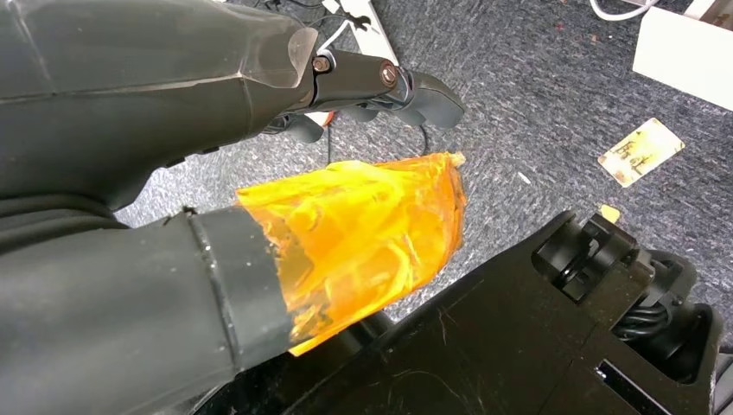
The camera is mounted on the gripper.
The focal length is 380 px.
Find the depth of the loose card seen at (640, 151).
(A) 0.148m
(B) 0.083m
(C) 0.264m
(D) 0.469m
(D) 0.469m
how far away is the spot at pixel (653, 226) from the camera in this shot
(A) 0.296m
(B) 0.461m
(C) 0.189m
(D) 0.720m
(B) 0.461m
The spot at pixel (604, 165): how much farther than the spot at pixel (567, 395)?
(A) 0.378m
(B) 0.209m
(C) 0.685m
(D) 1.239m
(A) 0.378m
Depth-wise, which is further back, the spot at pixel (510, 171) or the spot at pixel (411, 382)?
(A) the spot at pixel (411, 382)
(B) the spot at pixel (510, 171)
(B) the spot at pixel (510, 171)
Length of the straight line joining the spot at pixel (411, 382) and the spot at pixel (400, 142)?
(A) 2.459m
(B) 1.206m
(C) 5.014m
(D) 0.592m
(D) 0.592m
